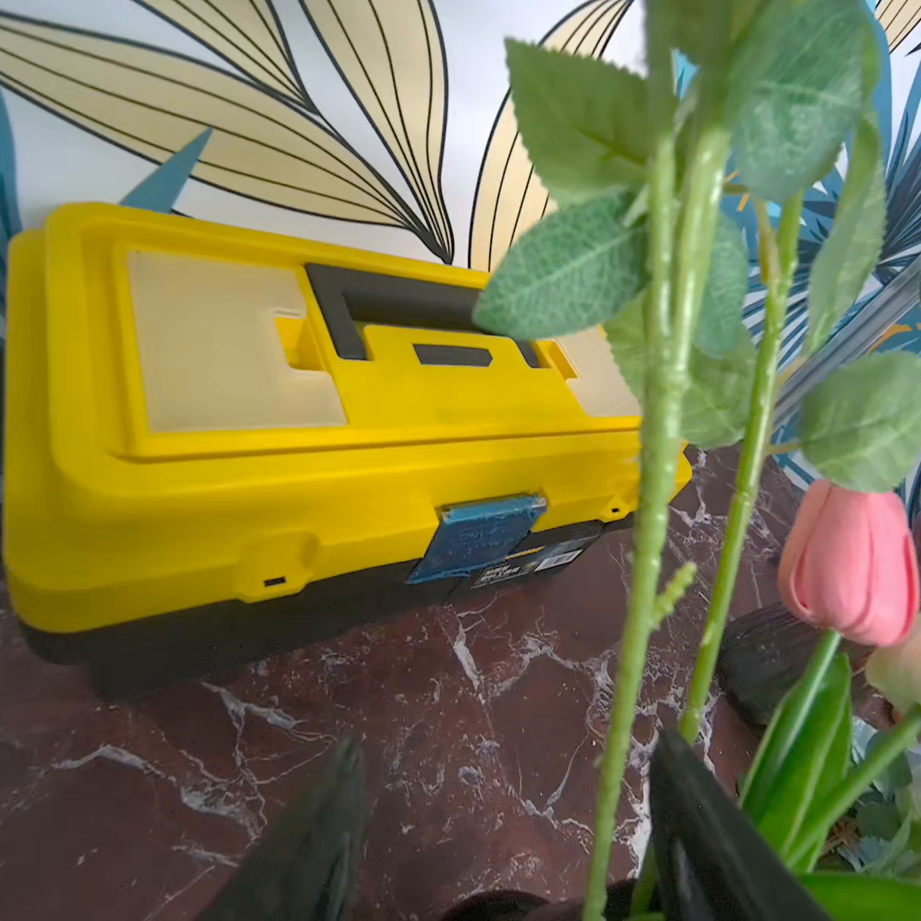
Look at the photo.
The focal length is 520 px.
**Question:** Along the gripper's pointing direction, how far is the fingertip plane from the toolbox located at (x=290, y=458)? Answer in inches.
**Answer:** ~4.3 inches

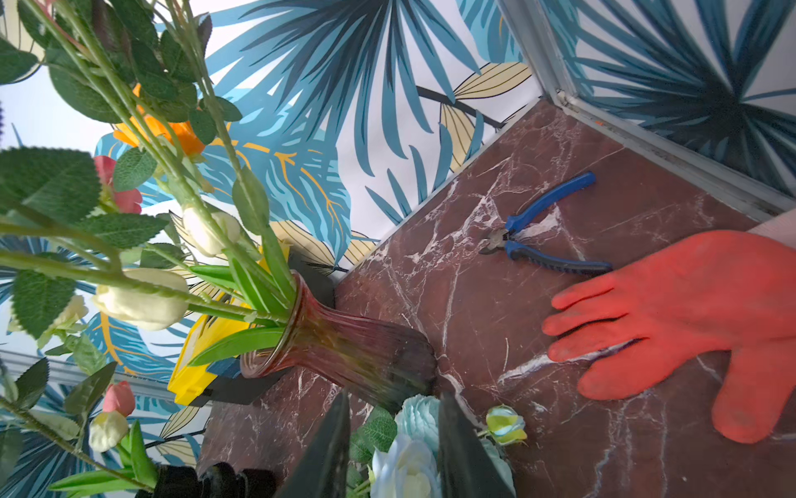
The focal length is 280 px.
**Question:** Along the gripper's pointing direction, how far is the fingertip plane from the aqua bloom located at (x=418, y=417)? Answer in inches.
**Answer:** ~4.9 inches

